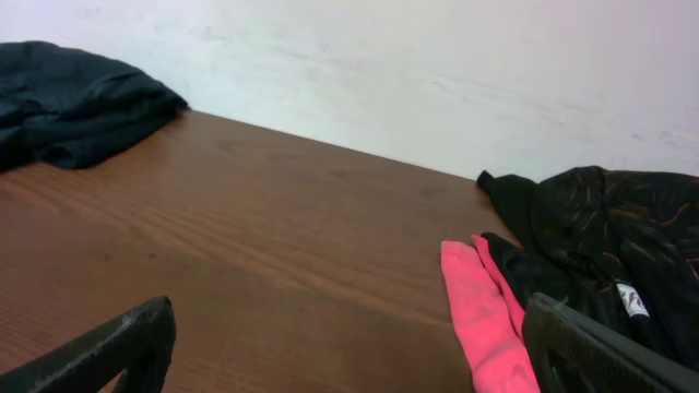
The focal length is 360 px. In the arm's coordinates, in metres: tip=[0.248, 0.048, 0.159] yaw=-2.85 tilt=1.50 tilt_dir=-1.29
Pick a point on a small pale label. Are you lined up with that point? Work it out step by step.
Small pale label: pixel (635, 306)
Going straight down, the gripper lands: below the image
Error right in the image ≈ 0.280 m
Error up in the image ≈ 0.168 m
Image right, in the arm's axes = (cos(yaw), sin(yaw)) = (cos(-2.85), sin(-2.85)) = (-0.958, -0.287)
Image up, in the arm's axes = (-sin(yaw), cos(yaw)) = (0.287, -0.958)
Move = error right × image right + error up × image up = 0.280 × (-0.958, -0.287) + 0.168 × (0.287, -0.958) = (-0.220, -0.241) m
Goal = tip + move = (0.248, 0.048) + (-0.220, -0.241) = (0.028, -0.193) m
Distance to move = √((-0.220)² + (-0.241)²) = 0.326 m
Lined up (within 0.02 m)? 0.326 ≥ 0.02, so no
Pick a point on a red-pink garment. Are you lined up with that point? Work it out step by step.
Red-pink garment: pixel (492, 343)
Going straight down, the gripper lands: below the image
Error right in the image ≈ 0.145 m
Error up in the image ≈ 0.138 m
Image right, in the arm's axes = (cos(yaw), sin(yaw)) = (cos(-2.85), sin(-2.85)) = (-0.958, -0.287)
Image up, in the arm's axes = (-sin(yaw), cos(yaw)) = (0.287, -0.958)
Move = error right × image right + error up × image up = 0.145 × (-0.958, -0.287) + 0.138 × (0.287, -0.958) = (-0.099, -0.174) m
Goal = tip + move = (0.248, 0.048) + (-0.099, -0.174) = (0.149, -0.126) m
Distance to move = √((-0.099)² + (-0.174)²) = 0.200 m
Lined up (within 0.02 m)? 0.200 ≥ 0.02, so no
